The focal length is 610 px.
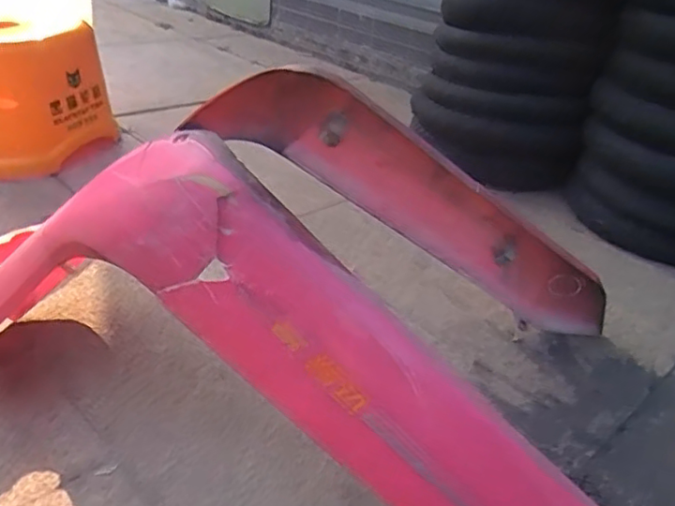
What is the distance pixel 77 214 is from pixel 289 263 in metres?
0.168

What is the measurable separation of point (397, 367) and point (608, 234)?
0.776m

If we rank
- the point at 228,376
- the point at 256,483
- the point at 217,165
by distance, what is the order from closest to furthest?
1. the point at 217,165
2. the point at 256,483
3. the point at 228,376

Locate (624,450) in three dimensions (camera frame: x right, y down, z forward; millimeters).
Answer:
(315, 216, 651)

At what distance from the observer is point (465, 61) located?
1.210 meters

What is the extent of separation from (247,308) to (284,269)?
39 mm

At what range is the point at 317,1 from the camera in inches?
70.57

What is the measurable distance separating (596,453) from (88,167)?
3.044ft

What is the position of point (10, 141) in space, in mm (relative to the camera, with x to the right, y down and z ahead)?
(-525, -179, 996)

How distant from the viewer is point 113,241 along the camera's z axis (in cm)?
42.7

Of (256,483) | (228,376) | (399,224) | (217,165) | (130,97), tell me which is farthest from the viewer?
(130,97)

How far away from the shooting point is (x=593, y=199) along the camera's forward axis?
1054 mm

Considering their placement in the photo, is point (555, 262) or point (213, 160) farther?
point (555, 262)

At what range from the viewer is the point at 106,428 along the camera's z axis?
0.621 metres

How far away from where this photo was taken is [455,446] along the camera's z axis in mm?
401

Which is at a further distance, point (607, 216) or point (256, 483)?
point (607, 216)

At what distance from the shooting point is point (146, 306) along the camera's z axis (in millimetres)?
789

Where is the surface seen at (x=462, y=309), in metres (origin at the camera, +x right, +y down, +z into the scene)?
(0.177, 0.080, 0.850)

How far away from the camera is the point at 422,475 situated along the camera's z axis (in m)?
0.416

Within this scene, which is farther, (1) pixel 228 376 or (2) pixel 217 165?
(1) pixel 228 376

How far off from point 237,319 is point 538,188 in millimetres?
892

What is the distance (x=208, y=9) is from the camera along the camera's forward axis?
6.734 ft

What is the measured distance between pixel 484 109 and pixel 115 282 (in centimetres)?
74.0
